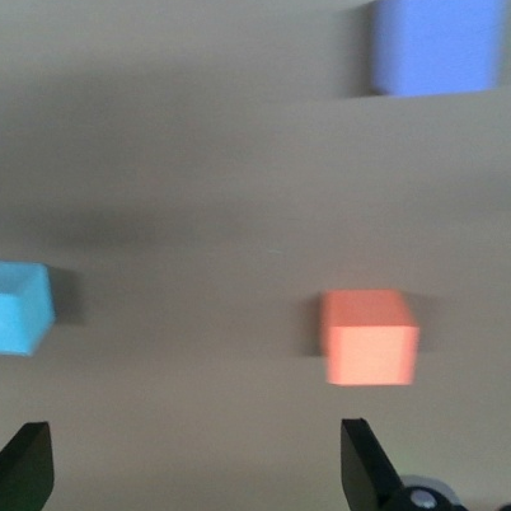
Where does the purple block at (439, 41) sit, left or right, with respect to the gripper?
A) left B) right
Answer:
B) right
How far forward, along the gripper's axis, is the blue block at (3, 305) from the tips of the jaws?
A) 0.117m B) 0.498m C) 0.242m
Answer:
C) 0.242m
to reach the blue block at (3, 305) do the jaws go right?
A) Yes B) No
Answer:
B) No
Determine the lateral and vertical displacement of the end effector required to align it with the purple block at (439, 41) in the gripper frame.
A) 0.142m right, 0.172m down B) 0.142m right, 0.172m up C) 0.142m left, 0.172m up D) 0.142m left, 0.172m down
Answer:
B) 0.142m right, 0.172m up
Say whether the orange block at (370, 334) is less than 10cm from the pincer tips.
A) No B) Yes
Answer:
A) No
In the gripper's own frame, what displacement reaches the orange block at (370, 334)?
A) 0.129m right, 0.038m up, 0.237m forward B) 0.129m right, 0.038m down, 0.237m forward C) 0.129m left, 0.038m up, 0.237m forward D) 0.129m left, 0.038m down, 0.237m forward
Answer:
B) 0.129m right, 0.038m down, 0.237m forward
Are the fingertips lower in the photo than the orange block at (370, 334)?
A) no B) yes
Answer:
B) yes
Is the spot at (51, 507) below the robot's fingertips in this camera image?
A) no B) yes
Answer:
B) yes
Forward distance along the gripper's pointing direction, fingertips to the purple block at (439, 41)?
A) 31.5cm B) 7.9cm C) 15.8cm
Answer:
C) 15.8cm
